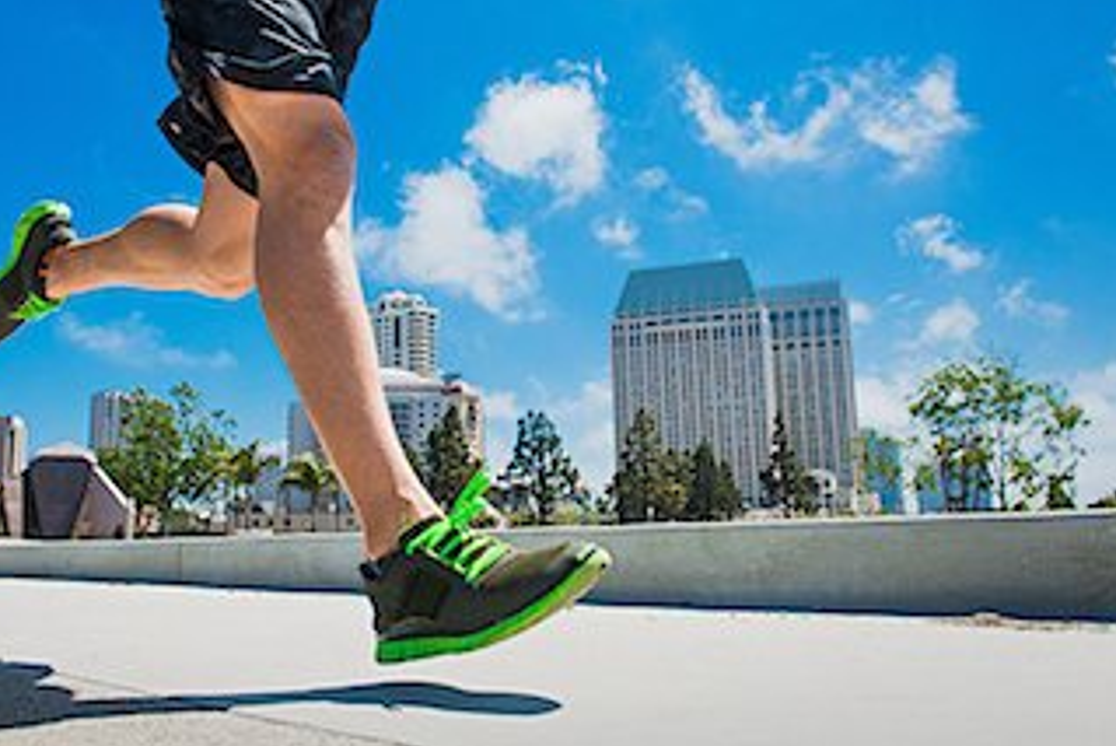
the green running shoe at pixel (470, 583) z-depth (m):
1.47
point (439, 579) to the shoe sole at pixel (505, 625) straight line (m):
0.09
the shoe sole at pixel (505, 625) camera range (m):
1.46
Distance (point (348, 376), the green running shoe at pixel (470, 583)) (m):
0.28
